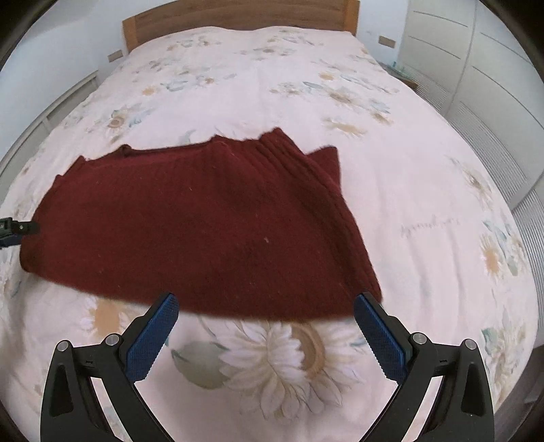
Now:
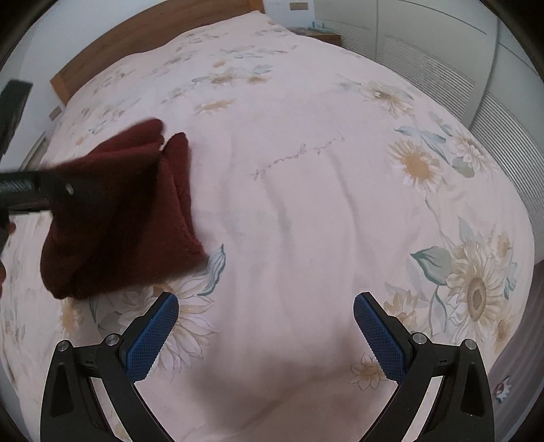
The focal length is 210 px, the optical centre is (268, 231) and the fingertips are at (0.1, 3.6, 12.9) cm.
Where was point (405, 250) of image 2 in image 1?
[480, 326]
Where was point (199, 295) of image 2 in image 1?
[351, 345]
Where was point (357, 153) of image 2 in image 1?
[464, 238]
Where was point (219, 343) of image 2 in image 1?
[360, 393]
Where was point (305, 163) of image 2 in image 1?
[436, 235]
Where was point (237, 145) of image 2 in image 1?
[385, 190]
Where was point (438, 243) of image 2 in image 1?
[494, 325]
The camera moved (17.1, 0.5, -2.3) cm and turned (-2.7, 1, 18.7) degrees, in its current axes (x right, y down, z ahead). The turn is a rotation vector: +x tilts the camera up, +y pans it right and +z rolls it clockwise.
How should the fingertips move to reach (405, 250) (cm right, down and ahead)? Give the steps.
Match in image 1: (480, 326)
Lens distortion: too large to triangulate
Depth by eye: about 17.8 cm
Right of the camera: about 13.8 cm
Down from the camera: about 1.9 cm
From the fingertips = (right, down, depth) - fingertips = (13.8, 1.9, 17.8) - (0.1, 3.6, 12.9) = (13.7, -1.7, 4.9) cm
Between the fingers? no
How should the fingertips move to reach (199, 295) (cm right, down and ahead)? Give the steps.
Match in image 1: (351, 345)
Lens distortion: too large to triangulate
Depth by eye: about 19.1 cm
Right of the camera: about -6.8 cm
Down from the camera: about 6.3 cm
From the fingertips = (right, down, depth) - fingertips = (-6.8, 6.3, 19.1) - (0.1, 3.6, 12.9) = (-6.9, 2.7, 6.2) cm
Between the fingers? no
